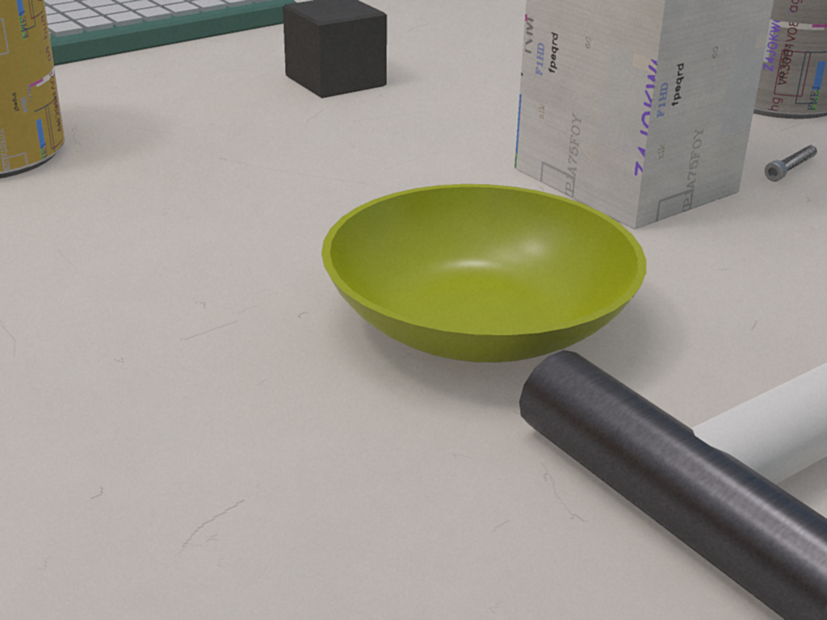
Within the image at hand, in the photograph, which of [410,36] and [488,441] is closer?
[488,441]

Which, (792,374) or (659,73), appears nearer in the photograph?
(792,374)

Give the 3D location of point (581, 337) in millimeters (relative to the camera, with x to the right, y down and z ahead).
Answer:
(55, 9, 363)

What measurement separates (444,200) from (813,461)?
7.00 inches

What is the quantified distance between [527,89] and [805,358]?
7.23 inches

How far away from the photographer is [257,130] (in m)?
0.566

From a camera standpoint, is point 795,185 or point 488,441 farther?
point 795,185

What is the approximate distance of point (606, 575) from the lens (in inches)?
11.69

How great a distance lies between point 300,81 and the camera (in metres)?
0.622

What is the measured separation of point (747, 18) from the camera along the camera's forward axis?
0.460 m

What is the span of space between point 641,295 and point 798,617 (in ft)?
0.579

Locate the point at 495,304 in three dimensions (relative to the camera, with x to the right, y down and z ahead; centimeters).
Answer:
(3.0, -0.2, 41.1)

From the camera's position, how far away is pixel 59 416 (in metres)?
0.353

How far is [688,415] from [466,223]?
0.126 meters

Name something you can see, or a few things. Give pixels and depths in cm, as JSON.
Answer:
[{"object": "bowl", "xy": [483, 270], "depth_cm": 43.3}, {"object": "bolt", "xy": [788, 163], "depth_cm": 52.5}]

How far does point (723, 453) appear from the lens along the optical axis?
0.992 feet

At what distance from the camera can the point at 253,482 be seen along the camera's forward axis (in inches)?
12.88

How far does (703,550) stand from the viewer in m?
0.292
